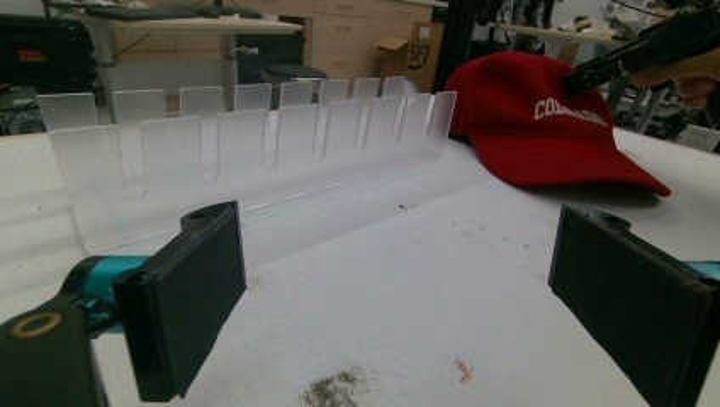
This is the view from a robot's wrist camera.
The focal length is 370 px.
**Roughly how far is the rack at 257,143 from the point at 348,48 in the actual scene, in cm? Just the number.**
313.8

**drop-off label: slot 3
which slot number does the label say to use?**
slot 3

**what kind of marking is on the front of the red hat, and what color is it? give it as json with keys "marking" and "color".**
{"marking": "lettering", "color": "white"}

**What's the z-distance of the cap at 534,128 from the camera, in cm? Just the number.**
37.1

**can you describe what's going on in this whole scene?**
a gripper with two dark jaws is held open over a white tabletop that has some dirt and bits of debris on it. a clear plastic slotted rack stands on the left, and a red cap with white lettering sits on the right with part of another dark device near it. behind the table there's a cluttered room with drawers, a stool and a cardboard box.

